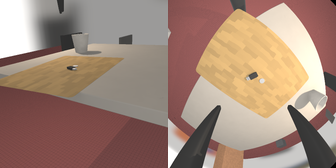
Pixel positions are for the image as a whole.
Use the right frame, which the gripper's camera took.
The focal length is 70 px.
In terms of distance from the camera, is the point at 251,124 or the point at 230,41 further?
the point at 251,124

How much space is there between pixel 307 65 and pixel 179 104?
2.40m

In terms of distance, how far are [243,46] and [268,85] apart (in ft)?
0.56

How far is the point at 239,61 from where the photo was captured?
9.54 inches

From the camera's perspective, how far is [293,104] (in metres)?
0.33

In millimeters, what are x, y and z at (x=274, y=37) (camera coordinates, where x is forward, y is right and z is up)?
(213, 82, 159)

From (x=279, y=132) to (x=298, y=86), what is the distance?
1.241ft

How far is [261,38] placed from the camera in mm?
214

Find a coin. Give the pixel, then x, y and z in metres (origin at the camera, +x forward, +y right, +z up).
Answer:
(261,81), at (0.273, 0.037, 0.011)

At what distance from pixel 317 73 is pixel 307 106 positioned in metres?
0.21

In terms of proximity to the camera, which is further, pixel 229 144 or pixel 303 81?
pixel 229 144

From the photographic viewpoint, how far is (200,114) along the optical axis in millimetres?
348

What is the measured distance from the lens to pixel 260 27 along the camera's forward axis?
198 mm

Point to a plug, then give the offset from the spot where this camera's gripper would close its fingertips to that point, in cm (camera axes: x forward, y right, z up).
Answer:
(252,76), offset (16.8, -0.4, 5.7)

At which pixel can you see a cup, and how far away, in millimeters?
(316, 98), 247 millimeters

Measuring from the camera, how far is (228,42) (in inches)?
8.44

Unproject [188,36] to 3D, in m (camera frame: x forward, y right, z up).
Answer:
(0.671, -0.974, 0.754)

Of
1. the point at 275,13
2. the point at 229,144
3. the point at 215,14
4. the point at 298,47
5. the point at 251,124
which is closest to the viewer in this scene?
the point at 275,13

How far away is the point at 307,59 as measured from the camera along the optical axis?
0.24m

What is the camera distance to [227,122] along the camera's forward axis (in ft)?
1.21
